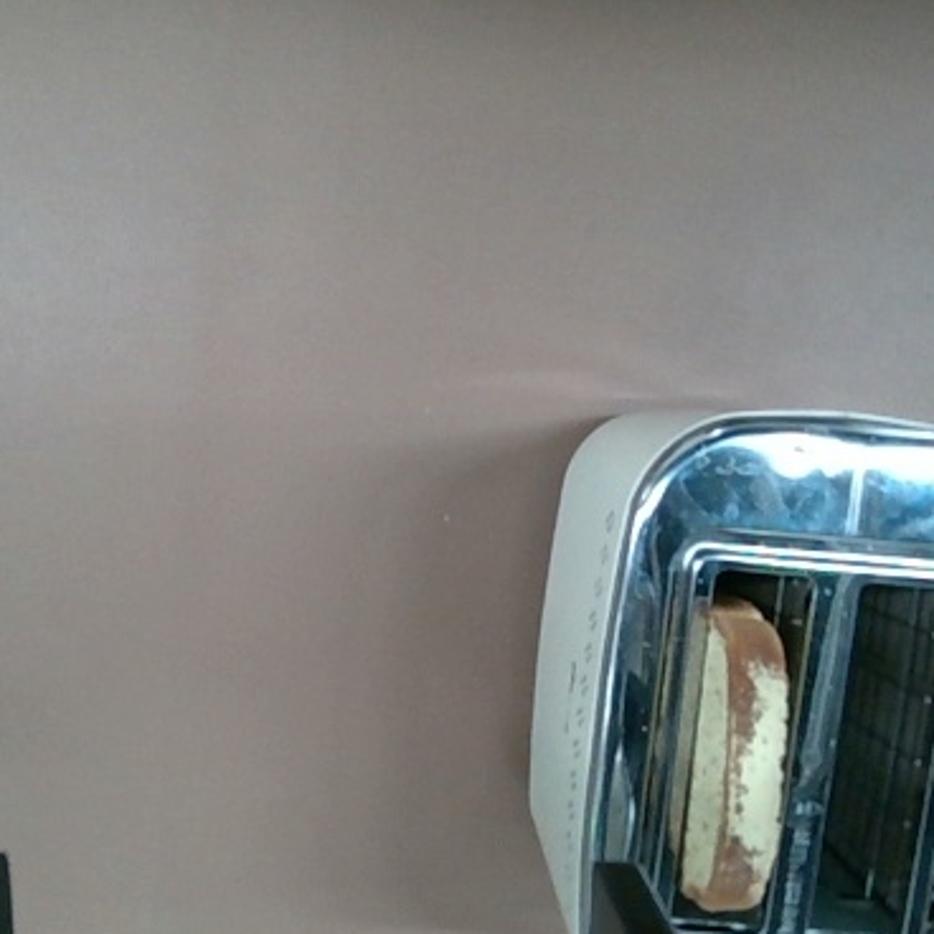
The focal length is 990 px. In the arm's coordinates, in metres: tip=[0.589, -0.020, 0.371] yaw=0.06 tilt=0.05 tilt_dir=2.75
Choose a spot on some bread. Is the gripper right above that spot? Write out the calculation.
Bread: pixel (732, 813)
Going straight down, the gripper lands at: (376, 567)
Error right in the image ≈ 0.120 m
Error up in the image ≈ -0.048 m
Image right, in the arm's axes = (cos(yaw), sin(yaw)) = (cos(0.06), sin(0.06)) = (0.998, 0.060)
Image up, in the arm's axes = (-sin(yaw), cos(yaw)) = (-0.060, 0.998)
Move = error right × image right + error up × image up = 0.120 × (0.998, 0.060) + (-0.048) × (-0.060, 0.998) = (0.123, -0.041) m
New position = tip + move = (0.589, -0.020) + (0.123, -0.041) = (0.712, -0.061) m
Distance to move = √(0.123² + (-0.041)²) = 0.130 m
Lined up (within 0.02 m)? 0.130 ≥ 0.02, so no
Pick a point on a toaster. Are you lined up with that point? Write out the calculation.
Toaster: pixel (879, 539)
Going straight down, the gripper lands at: (376, 567)
Error right in the image ≈ 0.183 m
Error up in the image ≈ 0.035 m
Image right, in the arm's axes = (cos(yaw), sin(yaw)) = (cos(0.06), sin(0.06)) = (0.998, 0.060)
Image up, in the arm's axes = (-sin(yaw), cos(yaw)) = (-0.060, 0.998)
Move = error right × image right + error up × image up = 0.183 × (0.998, 0.060) + 0.035 × (-0.060, 0.998) = (0.181, 0.046) m
New position = tip + move = (0.589, -0.020) + (0.181, 0.046) = (0.770, 0.026) m
Distance to move = √(0.181² + 0.046²) = 0.187 m
Lined up (within 0.02 m)? 0.187 ≥ 0.02, so no
